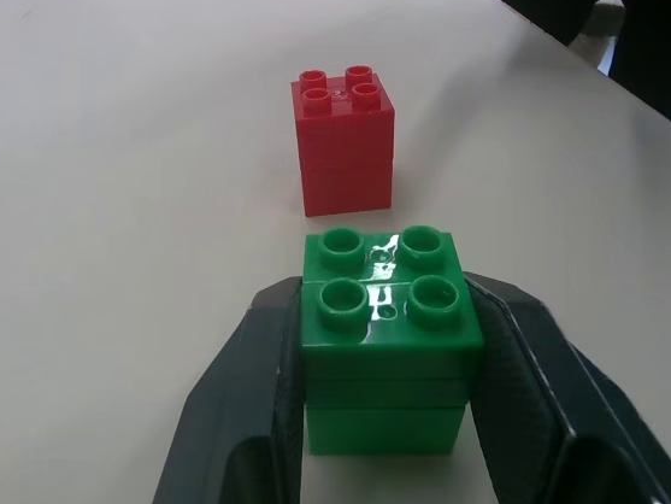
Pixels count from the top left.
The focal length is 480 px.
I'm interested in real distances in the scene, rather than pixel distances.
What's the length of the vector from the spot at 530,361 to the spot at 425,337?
roughly 17 millimeters
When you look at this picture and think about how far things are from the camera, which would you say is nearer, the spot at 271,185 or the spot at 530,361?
the spot at 530,361
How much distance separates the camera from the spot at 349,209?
roughly 164 millimeters
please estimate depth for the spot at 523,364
roughly 67 millimeters
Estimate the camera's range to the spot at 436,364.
roughly 80 millimeters
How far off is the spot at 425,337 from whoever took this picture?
roughly 78 millimeters
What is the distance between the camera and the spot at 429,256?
roughly 88 millimeters
